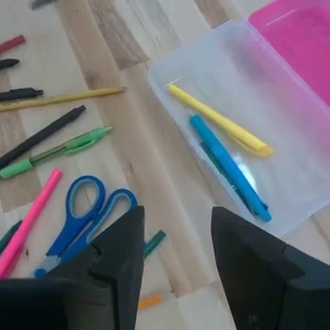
(1) gripper has to go left to reach the yellow pen at [217, 118]? Format: JSON
Solution: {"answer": false}
(2) Determine the left-right offset of the green marker at [54, 150] from the fingertips. (Unit: millimetres) Format: JSON Use signs: + is right.
Solution: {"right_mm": -117}
(3) How far must the end effector travel sideways and vertically to aim directly at the pink pen at [26, 223]? (Unit: millimetres) Format: JSON Count right and down as positive.
Solution: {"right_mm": -138, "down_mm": 104}
(4) Along the approach direction, how far is the blue pen at [229, 169] past the fingertips? (Unit: millimetres) Format: JSON
Solution: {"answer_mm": 189}
(5) Follow the gripper's pointing line: does it get within 40 mm of the blue pen at [229, 169]? Format: JSON
Solution: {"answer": false}
(6) to reach the yellow pencil at [48, 101] do the jaws go right? Format: JSON
Solution: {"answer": false}
(7) camera to the pink pen at [26, 223] distance pls
(Unit: millimetres) Format: JSON
Solution: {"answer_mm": 303}
(8) find the forward offset of the yellow pencil at [48, 101] from the fingertips along the gripper's axis
(Unit: millimetres) Format: JSON
Solution: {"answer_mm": 262}
